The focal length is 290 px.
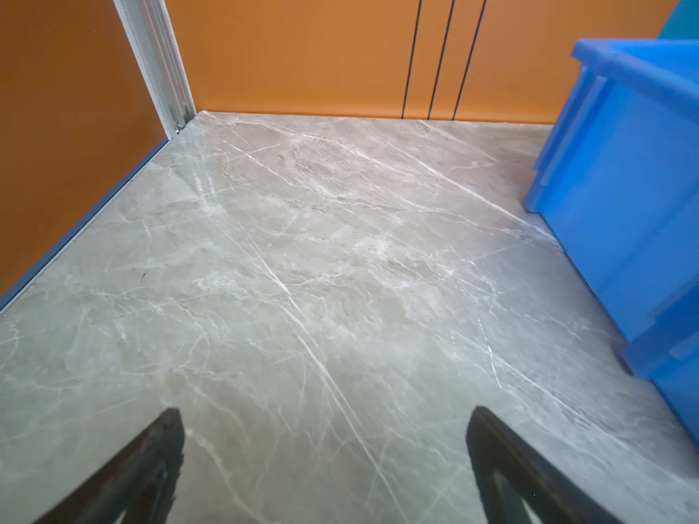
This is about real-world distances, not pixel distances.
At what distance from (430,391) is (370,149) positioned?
0.844ft

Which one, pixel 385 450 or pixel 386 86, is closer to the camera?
pixel 385 450

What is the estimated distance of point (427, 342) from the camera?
18.5 cm

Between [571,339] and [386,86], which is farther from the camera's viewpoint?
[386,86]

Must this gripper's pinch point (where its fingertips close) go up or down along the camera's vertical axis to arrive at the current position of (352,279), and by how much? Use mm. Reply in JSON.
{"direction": "up", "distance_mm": 38}

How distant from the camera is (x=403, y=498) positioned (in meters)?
0.134

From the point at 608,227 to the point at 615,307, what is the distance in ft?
0.154

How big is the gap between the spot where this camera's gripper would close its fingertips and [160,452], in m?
0.047

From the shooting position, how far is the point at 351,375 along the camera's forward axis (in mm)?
169

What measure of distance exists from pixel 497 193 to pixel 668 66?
0.125 meters

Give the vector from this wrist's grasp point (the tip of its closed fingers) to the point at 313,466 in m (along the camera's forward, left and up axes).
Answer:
(0.045, 0.010, -0.041)

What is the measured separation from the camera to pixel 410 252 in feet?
0.768

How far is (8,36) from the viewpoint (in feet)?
0.733

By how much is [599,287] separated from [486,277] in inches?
2.64

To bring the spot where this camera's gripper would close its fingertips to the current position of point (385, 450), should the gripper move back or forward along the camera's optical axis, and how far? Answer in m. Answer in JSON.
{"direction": "forward", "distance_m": 0.051}

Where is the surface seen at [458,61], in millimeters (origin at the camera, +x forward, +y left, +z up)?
(394, -142, 247)

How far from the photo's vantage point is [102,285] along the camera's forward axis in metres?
0.198

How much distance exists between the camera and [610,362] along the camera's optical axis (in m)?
0.181

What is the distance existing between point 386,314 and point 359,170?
169mm

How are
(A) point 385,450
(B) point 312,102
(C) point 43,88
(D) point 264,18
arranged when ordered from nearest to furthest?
(A) point 385,450
(C) point 43,88
(D) point 264,18
(B) point 312,102

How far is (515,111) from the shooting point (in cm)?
43.4

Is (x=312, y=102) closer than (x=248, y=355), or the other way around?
(x=248, y=355)

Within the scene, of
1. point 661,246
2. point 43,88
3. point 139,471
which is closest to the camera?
point 139,471

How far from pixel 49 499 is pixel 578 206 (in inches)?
13.52

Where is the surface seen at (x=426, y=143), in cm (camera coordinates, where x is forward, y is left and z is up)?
(35.5, -8.9, 13.2)

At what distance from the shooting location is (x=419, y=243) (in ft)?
0.792

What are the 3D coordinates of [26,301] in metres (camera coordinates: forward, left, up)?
(0.187, 0.222, -0.025)
